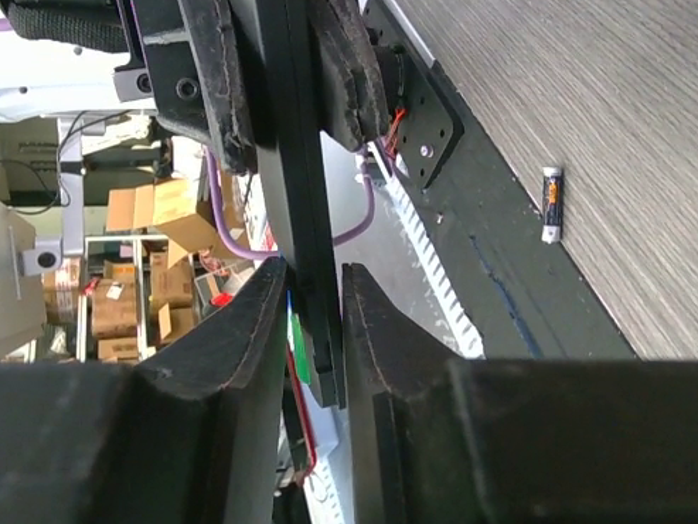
### Is the gripper to the left of the blue battery located at (x=551, y=172) in the image?
Yes

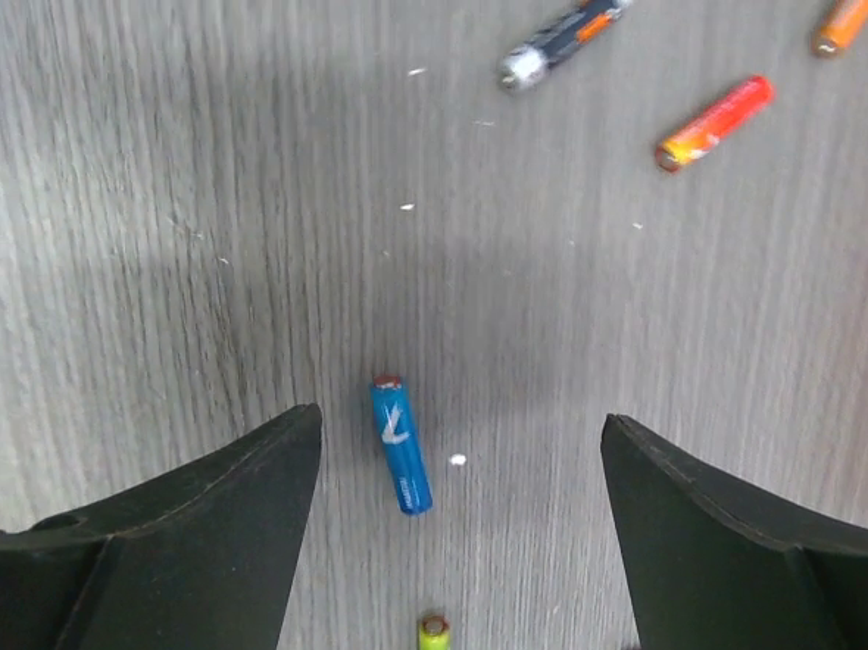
### Is the gripper to the left of the dark grey battery located at (x=524, y=66) in the image?
Yes

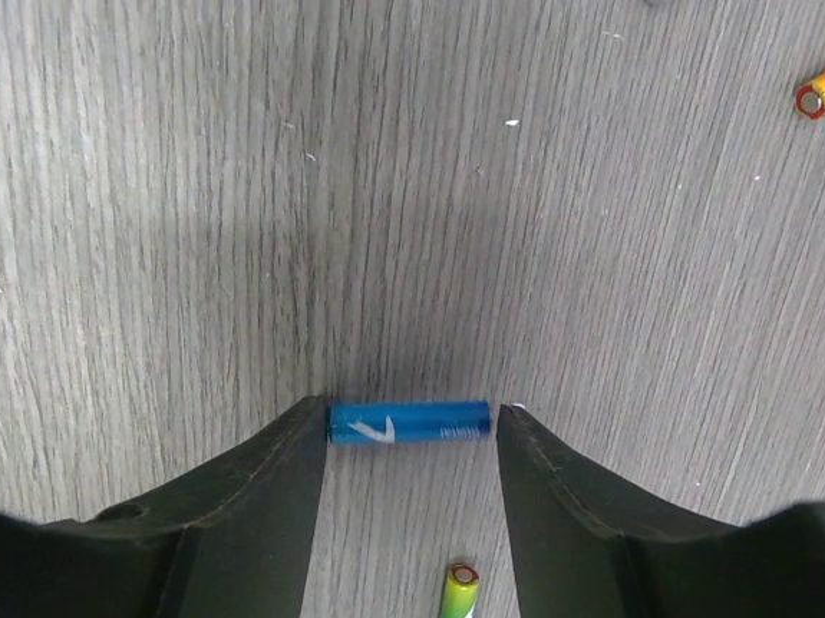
### Is the gripper to the left of the green battery located at (x=462, y=584) in the image?
Yes

